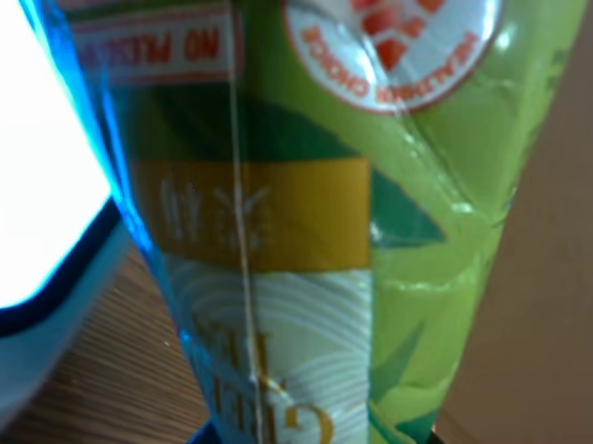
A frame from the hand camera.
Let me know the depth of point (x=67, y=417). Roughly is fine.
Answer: Around 6 in.
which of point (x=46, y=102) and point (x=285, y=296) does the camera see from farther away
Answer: Point (x=46, y=102).
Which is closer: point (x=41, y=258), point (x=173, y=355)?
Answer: Point (x=41, y=258) is in front.
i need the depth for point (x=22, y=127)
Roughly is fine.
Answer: Approximately 4 in.
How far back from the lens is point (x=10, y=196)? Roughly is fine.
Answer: Approximately 4 in.
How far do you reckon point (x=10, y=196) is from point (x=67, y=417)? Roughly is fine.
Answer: That's roughly 4 in.
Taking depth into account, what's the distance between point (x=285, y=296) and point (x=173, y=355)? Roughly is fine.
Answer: approx 6 in
